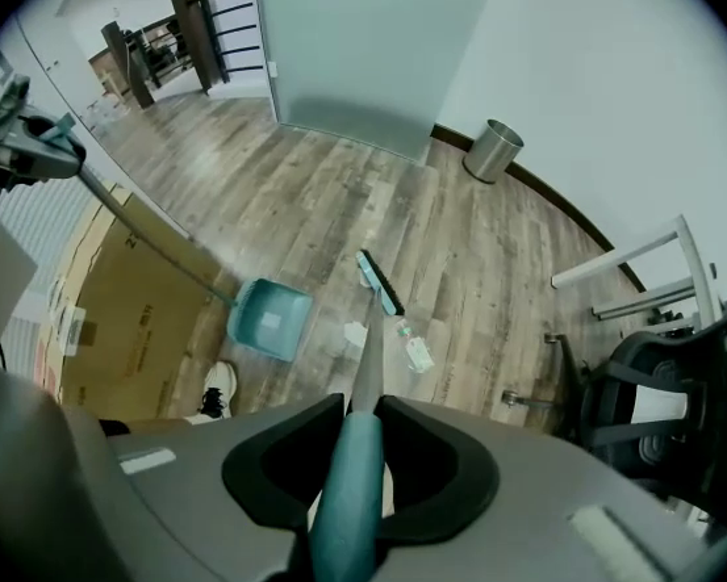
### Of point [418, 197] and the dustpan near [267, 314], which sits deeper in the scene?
Point [418, 197]

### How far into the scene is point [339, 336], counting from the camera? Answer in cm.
65.8 centimetres

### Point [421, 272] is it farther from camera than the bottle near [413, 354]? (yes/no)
Yes

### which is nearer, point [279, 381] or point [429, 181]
Point [279, 381]

